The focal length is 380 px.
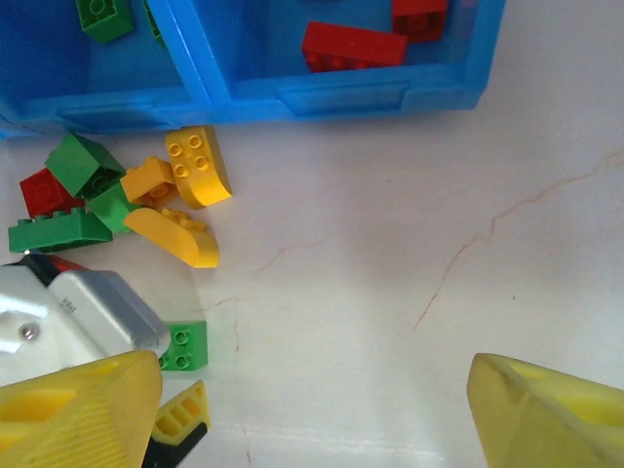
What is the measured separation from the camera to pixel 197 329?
0.265 metres

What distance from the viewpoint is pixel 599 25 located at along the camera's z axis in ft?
0.777

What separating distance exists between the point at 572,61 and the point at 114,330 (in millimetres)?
292

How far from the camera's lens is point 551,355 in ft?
0.750

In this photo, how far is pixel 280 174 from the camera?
0.897 ft

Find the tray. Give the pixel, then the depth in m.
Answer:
(341, 97), 0.220 m

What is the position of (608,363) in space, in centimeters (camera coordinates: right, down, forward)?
(17.5, 7.6, 22.2)

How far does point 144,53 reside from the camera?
0.301 metres

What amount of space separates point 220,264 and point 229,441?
0.406ft

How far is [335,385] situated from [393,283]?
0.078 meters

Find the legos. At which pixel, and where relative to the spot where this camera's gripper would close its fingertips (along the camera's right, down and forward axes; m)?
[195,166], offset (-0.080, -0.080, 0.169)

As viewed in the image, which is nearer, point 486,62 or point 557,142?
point 486,62

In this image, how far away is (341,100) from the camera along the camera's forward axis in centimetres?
22.4

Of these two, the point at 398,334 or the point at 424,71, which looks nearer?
the point at 424,71

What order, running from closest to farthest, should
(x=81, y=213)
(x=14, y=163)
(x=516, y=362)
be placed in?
(x=516, y=362) → (x=81, y=213) → (x=14, y=163)

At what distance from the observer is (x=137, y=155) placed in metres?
0.299

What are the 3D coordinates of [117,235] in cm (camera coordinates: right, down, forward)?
(-15.0, 0.1, 29.7)

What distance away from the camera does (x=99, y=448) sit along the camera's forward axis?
6.9 centimetres

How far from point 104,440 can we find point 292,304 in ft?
0.642
